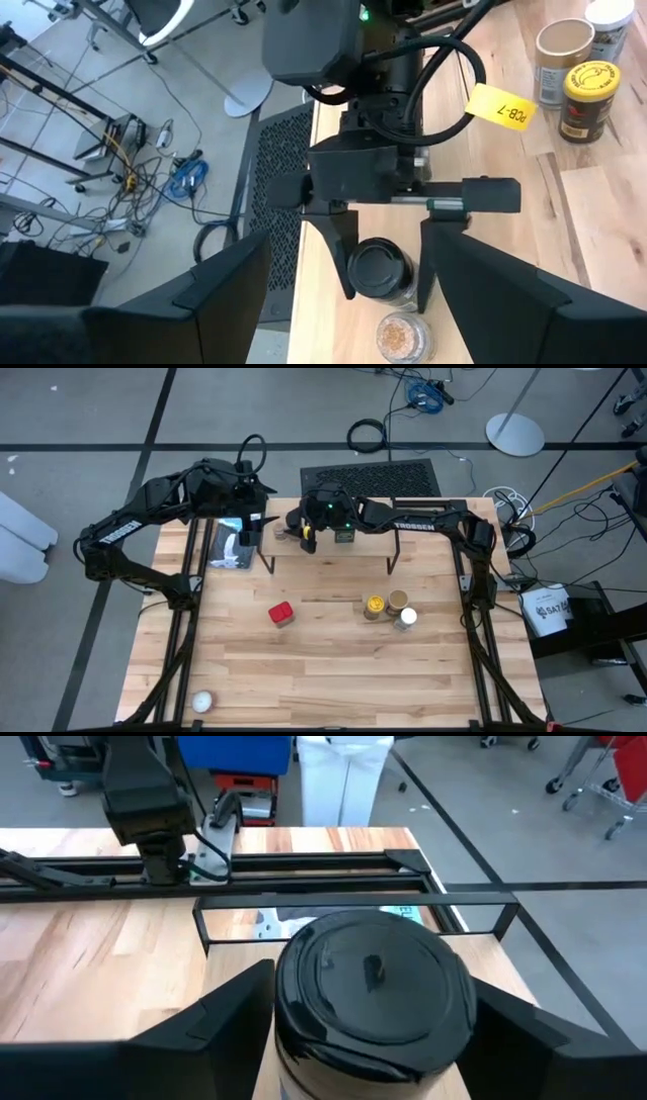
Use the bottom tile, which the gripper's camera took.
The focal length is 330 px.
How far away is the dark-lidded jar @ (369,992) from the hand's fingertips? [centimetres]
3.7 centimeters
